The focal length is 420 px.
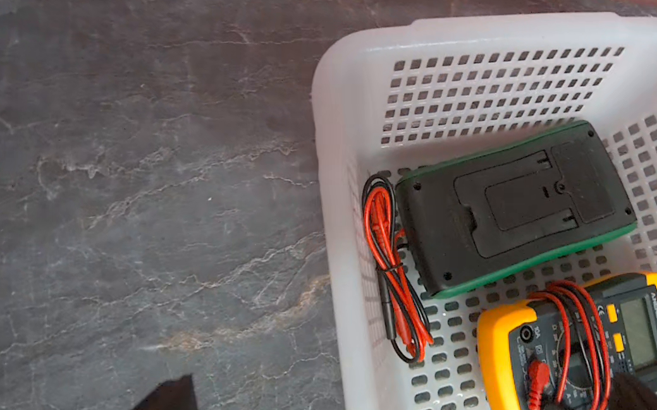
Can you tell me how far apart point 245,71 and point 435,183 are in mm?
168

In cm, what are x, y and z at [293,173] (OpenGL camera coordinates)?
(-2.3, 2.3, -31.7)

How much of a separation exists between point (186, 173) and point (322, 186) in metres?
0.141

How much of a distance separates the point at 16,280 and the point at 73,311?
0.038 m

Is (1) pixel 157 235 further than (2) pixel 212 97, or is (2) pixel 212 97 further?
(2) pixel 212 97

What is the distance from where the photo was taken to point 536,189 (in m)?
0.277

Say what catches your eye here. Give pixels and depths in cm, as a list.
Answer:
- green-edged multimeter [516, 206]: 27.3 cm
- yellow multimeter [578, 363]: 23.8 cm

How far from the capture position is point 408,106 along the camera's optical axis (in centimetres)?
26.9

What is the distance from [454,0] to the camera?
35.8 centimetres

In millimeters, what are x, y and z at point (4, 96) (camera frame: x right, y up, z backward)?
(-214, 71, -321)

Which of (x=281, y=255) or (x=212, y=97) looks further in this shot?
(x=212, y=97)

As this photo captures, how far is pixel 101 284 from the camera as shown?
0.296 metres

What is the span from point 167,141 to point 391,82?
0.165 metres

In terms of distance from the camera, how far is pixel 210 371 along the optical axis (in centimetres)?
28.6

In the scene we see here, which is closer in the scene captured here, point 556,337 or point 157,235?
point 556,337

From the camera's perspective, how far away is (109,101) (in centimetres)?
32.3

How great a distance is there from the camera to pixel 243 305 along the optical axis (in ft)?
0.969

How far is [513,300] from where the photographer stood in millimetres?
293
